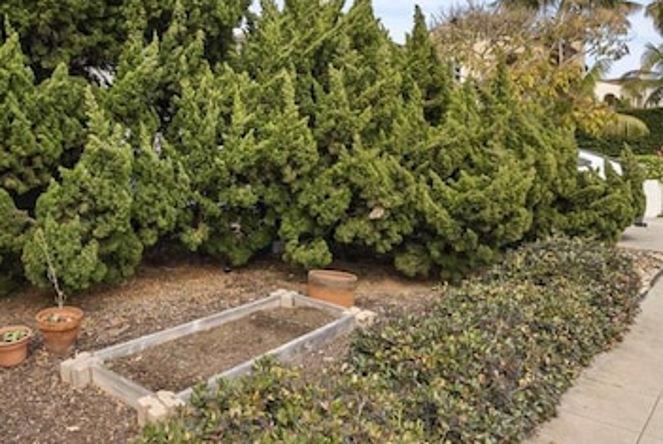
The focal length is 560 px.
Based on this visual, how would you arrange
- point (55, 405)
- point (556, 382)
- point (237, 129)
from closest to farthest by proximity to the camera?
point (55, 405) → point (556, 382) → point (237, 129)

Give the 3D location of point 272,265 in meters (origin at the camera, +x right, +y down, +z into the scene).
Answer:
(-0.73, 0.51, 6.77)

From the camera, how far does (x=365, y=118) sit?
231 inches

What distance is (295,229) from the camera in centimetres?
588

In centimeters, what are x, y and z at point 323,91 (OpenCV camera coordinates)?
(-11, -147, 624)

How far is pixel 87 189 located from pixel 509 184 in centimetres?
398

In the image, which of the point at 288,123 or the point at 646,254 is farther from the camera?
the point at 646,254

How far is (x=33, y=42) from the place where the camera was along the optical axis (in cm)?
488

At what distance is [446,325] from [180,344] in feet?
6.42

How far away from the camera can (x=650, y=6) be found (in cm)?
2252

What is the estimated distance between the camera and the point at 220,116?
212 inches

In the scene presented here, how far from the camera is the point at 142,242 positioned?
5029mm

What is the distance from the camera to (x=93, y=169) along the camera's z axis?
14.2ft

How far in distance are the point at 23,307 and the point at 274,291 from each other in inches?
91.9

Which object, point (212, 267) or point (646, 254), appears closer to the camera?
point (212, 267)

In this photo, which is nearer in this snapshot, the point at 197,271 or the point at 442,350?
the point at 442,350

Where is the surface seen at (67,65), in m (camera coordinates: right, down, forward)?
(-2.41, -1.43, 4.78)

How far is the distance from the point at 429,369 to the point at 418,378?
0.09 m

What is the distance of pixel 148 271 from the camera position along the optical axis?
20.2 feet

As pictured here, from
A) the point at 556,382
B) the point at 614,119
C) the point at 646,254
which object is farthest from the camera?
the point at 614,119

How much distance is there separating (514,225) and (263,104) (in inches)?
112

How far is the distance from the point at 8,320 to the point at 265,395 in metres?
2.87

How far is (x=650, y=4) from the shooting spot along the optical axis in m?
22.6
